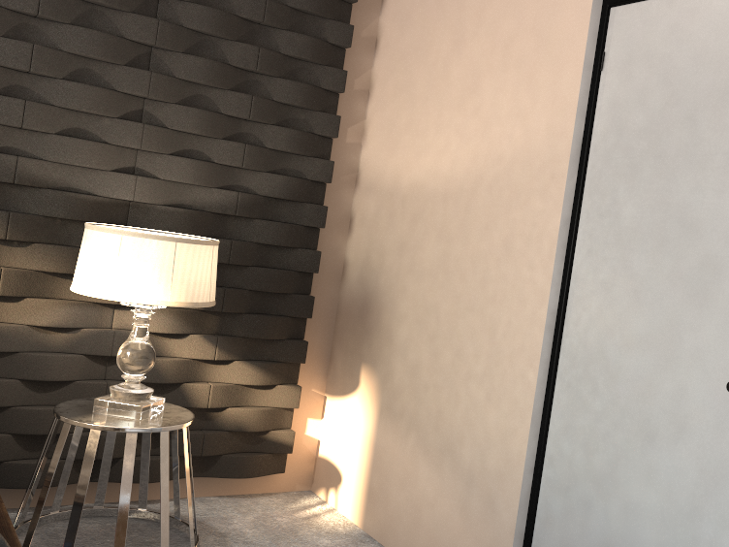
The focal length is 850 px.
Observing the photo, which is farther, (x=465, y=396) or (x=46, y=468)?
(x=46, y=468)

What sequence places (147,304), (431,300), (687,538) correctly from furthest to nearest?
(431,300) → (147,304) → (687,538)

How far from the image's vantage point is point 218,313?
367 centimetres

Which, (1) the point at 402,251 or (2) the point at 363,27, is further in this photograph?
(2) the point at 363,27

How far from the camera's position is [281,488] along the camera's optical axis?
395 cm

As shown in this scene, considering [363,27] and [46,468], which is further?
[363,27]

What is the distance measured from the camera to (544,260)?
8.85 ft

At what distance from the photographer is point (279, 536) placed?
3.40m

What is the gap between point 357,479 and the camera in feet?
12.0

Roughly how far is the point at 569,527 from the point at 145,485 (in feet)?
5.51

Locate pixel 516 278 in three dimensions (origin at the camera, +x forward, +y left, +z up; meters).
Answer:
(2.82, -0.51, -0.02)

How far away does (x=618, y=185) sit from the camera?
250cm

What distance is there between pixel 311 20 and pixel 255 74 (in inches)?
13.7

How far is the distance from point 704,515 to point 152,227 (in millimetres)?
2321

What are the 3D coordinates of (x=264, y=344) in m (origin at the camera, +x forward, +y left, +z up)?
(3.77, 0.42, -0.30)

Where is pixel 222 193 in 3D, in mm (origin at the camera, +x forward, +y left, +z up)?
(3586, 565, 325)

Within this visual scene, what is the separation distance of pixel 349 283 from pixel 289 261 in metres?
0.30

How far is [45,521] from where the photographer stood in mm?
3310

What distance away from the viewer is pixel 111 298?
113 inches

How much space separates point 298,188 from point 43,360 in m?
1.17

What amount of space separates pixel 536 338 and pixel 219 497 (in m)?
1.76

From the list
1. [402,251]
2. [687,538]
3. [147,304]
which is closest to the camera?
[687,538]

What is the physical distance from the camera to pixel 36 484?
10.5 ft
